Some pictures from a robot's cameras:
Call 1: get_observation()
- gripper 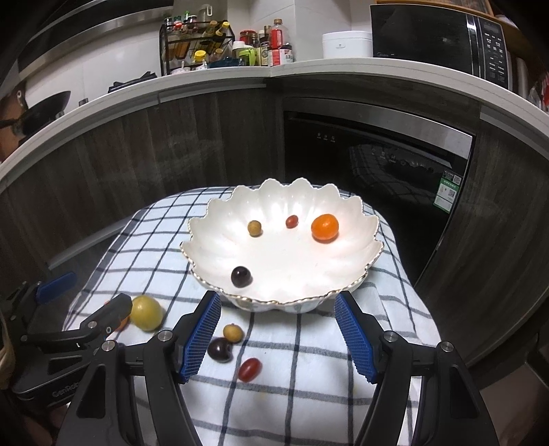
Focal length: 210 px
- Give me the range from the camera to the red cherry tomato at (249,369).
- 18.5 cm
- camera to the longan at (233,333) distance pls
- 21.7 cm
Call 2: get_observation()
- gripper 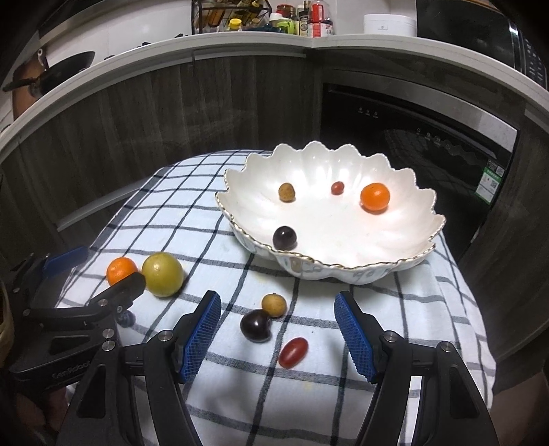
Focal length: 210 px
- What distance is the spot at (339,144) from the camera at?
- 62.9 cm
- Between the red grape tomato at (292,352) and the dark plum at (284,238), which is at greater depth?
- the dark plum
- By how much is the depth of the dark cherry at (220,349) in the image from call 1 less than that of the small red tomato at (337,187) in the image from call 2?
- 13.1 cm
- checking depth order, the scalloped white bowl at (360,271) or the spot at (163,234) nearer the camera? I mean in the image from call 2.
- the scalloped white bowl at (360,271)
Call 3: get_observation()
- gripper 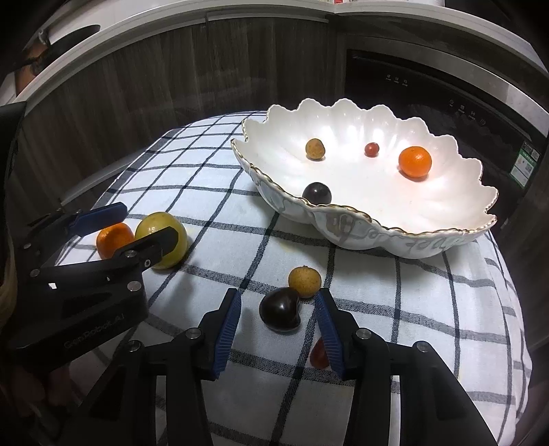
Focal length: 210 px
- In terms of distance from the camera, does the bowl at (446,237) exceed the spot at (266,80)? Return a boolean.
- false
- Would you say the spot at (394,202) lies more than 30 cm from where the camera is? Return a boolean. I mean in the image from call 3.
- false
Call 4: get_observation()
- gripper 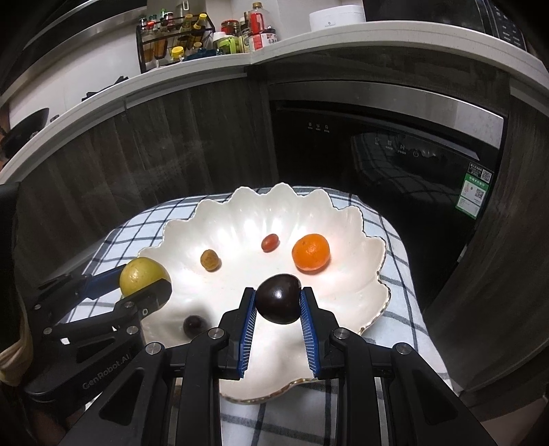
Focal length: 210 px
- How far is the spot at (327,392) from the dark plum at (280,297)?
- 12.4 cm
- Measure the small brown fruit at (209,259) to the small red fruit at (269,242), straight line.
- 8.6 cm
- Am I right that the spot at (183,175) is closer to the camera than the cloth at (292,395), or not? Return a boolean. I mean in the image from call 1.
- false
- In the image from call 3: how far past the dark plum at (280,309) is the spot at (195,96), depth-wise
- 31.4 cm
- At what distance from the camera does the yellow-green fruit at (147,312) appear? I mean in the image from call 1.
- 21.6 cm
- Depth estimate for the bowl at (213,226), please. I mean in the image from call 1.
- 35.0 cm
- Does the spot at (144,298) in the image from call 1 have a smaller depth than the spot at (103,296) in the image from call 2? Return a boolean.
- false
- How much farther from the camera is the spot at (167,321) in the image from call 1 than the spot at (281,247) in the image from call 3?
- 6.3 cm
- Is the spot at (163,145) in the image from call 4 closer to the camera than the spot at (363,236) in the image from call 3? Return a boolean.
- false
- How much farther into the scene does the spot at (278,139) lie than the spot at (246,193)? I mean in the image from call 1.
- 33.2 cm
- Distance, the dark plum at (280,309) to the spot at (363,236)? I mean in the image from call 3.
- 6.5 cm
